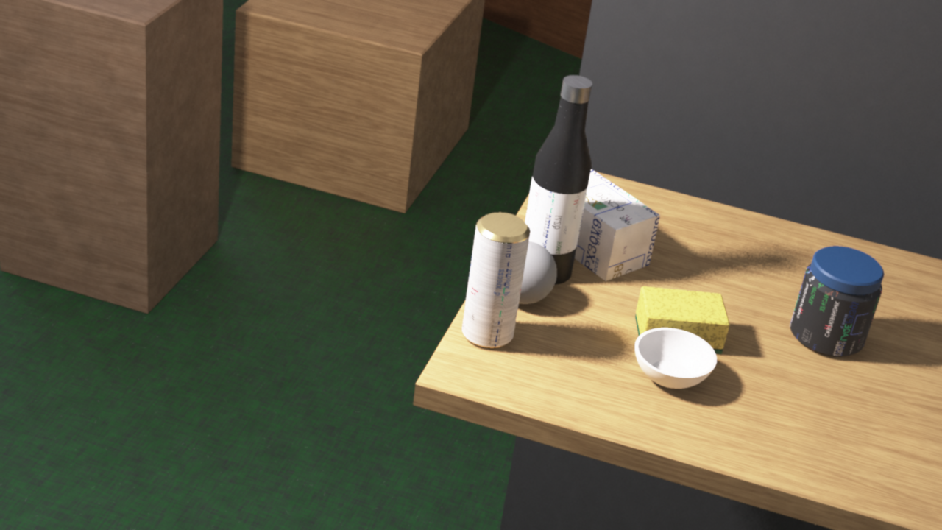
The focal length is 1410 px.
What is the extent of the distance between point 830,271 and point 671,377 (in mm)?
214

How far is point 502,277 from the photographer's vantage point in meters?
1.373

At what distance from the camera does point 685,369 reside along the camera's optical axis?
4.685 feet

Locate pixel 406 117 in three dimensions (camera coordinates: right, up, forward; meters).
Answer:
(-0.152, 0.349, 3.327)

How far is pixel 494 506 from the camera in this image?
2625 mm

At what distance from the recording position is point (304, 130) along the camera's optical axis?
11.266 ft

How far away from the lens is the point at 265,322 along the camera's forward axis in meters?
3.022

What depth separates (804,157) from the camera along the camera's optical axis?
1857 millimetres

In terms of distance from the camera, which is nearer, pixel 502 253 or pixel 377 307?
pixel 502 253

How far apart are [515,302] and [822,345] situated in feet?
1.098

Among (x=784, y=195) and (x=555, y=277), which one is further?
(x=784, y=195)

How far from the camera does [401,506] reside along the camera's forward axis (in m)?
2.595

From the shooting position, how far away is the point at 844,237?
170.1 centimetres

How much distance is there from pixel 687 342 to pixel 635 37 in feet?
1.827

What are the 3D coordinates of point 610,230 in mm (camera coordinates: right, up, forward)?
(151, 37, 1526)

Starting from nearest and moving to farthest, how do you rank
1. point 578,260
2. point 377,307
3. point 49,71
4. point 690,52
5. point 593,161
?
point 578,260 < point 690,52 < point 593,161 < point 49,71 < point 377,307
